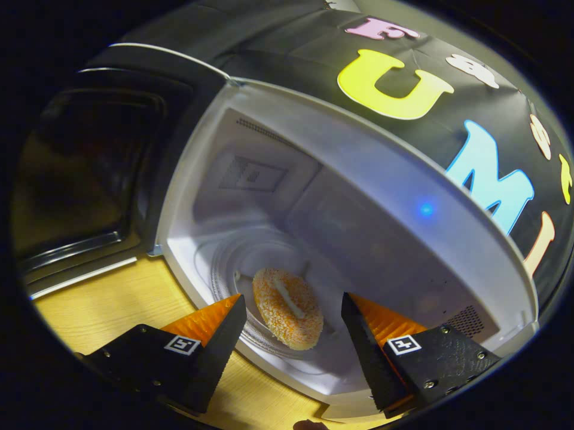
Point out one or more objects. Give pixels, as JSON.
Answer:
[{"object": "open microwave", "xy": [329, 179]}]

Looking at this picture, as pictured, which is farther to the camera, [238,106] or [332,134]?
[238,106]

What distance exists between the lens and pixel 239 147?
167 mm

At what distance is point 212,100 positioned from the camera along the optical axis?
117mm

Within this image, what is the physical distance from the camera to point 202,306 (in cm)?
16.3

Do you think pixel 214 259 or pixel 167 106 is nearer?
pixel 167 106

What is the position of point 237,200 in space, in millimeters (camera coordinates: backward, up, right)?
(-229, 20, -61)

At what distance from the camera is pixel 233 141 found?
0.156 metres

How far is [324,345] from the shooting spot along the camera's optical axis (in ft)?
0.543

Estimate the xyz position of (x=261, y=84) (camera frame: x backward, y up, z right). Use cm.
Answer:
(-10.1, 10.0, -1.8)

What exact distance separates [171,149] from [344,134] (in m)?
0.129

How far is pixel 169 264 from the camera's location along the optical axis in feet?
0.611

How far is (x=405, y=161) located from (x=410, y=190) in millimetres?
14

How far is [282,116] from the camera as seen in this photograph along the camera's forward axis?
0.316ft

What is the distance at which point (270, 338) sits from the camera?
0.477 ft

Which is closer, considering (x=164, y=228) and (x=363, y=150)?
(x=363, y=150)

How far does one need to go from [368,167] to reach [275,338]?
6.98 inches

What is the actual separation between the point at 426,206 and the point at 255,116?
11.1 cm
